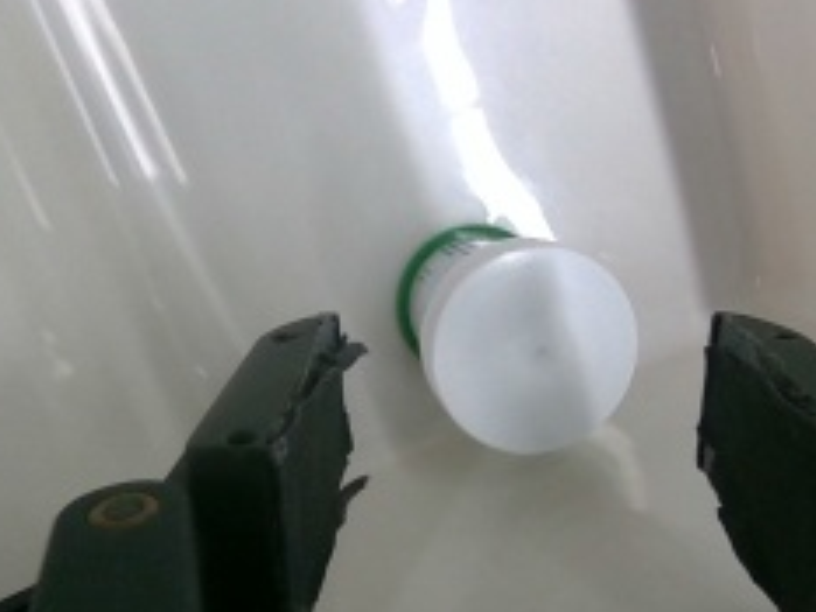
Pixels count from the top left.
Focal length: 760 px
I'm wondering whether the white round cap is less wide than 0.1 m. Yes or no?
yes
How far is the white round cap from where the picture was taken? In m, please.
Close to 0.141 m.
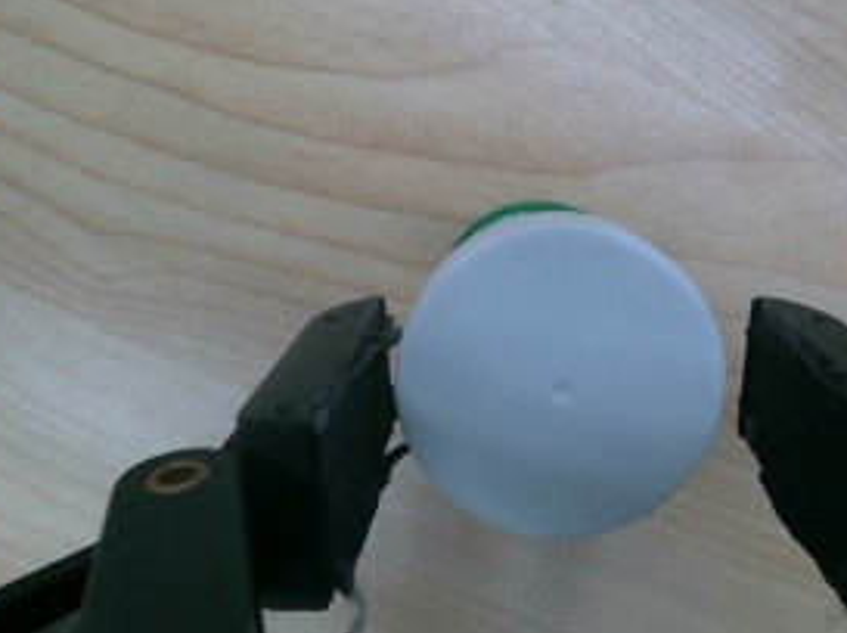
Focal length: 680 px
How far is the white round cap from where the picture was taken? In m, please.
Close to 0.080 m.
